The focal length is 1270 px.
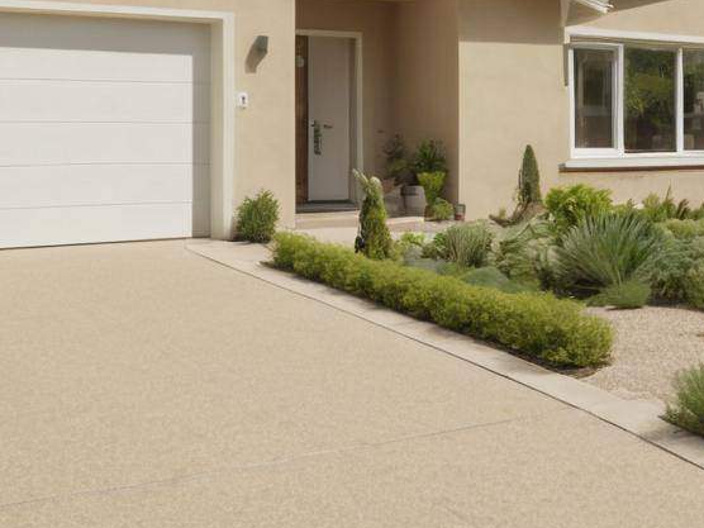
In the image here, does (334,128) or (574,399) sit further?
(334,128)

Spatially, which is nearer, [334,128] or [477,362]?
[477,362]

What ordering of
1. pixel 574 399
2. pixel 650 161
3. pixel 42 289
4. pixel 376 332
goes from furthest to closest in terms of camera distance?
pixel 650 161
pixel 42 289
pixel 376 332
pixel 574 399

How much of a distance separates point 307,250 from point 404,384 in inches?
171

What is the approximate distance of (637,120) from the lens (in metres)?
18.2

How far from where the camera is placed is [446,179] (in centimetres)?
1622

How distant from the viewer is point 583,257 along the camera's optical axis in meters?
11.1

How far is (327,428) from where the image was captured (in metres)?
6.94

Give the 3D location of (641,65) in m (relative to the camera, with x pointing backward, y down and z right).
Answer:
(-18.16, -2.90, 4.22)

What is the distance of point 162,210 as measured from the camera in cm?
1472

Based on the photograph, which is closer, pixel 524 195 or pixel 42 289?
pixel 42 289

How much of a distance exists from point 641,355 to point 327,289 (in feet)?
11.6

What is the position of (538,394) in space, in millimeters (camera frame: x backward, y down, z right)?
(-7596, 790, 1131)

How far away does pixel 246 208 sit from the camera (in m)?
14.6

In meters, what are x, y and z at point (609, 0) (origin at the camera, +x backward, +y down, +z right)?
(-16.70, -3.53, 3.45)

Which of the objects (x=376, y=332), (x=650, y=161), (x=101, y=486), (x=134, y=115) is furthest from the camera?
(x=650, y=161)

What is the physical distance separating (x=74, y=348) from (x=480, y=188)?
825 centimetres

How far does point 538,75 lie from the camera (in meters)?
16.6

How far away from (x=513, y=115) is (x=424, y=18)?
1744 millimetres

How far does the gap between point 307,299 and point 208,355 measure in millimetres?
2228

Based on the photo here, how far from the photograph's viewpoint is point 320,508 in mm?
5658

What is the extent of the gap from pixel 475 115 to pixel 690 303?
239 inches

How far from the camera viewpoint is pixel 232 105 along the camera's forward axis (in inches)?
576
